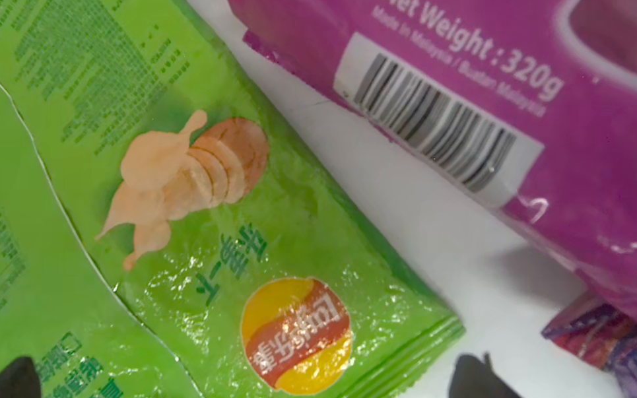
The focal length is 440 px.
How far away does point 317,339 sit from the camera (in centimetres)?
15.7

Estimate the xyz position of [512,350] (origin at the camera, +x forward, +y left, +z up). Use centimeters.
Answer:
(16.2, -6.0, -4.4)

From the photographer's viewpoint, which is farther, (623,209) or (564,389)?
(564,389)

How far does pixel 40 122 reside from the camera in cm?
16.2

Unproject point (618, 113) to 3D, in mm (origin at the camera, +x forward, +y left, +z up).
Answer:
(95, -57, 16)

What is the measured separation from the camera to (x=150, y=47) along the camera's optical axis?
0.501 feet

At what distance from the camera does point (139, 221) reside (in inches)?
6.05

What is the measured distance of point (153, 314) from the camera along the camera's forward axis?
0.520 ft

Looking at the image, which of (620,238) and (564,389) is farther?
(564,389)

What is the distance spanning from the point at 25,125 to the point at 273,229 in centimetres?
11.1

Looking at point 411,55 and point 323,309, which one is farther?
point 323,309

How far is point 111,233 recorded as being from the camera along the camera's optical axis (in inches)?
6.10

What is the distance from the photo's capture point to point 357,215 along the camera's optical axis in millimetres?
156

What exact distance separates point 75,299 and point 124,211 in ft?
0.121

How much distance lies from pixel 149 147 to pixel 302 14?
8.2cm

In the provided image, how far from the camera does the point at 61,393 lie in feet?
0.545

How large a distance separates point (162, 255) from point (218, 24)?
85mm

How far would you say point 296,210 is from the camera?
15.2 centimetres

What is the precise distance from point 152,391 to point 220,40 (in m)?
0.122

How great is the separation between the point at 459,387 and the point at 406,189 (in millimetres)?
70

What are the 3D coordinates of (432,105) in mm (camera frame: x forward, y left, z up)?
(102, -24, 20)
